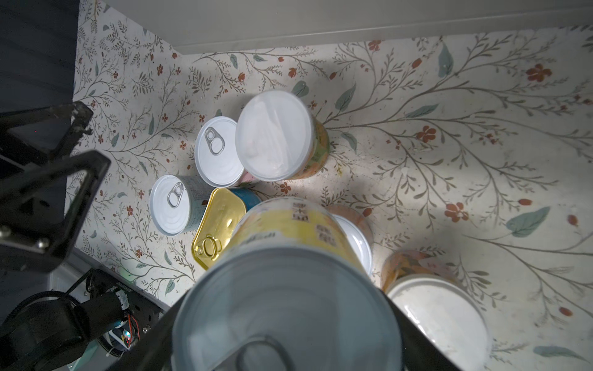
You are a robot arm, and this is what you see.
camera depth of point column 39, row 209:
162 millimetres.
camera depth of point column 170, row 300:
357 millimetres.
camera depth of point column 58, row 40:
474 millimetres.
